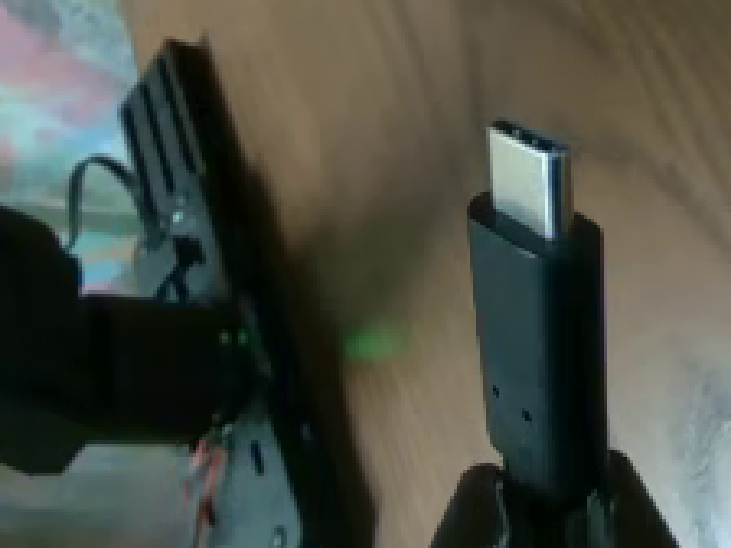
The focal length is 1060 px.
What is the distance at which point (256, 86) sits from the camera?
0.55 m

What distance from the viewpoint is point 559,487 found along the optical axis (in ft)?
0.29

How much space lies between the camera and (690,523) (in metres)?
0.32

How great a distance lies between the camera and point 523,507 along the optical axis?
0.09m

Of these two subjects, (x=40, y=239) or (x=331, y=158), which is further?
(x=331, y=158)

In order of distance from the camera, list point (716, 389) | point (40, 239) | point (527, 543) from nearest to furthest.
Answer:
point (527, 543)
point (716, 389)
point (40, 239)

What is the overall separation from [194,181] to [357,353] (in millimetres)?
134

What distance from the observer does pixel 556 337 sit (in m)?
0.09

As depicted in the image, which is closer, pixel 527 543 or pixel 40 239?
pixel 527 543

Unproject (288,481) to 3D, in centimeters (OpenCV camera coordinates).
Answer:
(-2.8, 8.2, 44.3)

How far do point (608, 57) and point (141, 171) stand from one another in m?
0.30

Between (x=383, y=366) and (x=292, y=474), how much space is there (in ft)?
0.18

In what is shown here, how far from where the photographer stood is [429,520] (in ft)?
1.35

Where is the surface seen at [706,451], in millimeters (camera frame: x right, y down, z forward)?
(104, 54, 318)

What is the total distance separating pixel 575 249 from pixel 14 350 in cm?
34.0

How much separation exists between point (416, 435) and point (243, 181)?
183 millimetres

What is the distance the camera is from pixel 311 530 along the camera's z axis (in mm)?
434

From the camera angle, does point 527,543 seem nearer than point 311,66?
Yes

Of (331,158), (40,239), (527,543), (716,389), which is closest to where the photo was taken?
(527,543)

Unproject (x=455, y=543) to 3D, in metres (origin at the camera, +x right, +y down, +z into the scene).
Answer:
(0.007, 0.020, 0.083)

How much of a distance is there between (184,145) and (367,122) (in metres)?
0.13

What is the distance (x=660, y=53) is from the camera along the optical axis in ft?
1.14

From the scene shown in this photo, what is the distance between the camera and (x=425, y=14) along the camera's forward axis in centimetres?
45.0
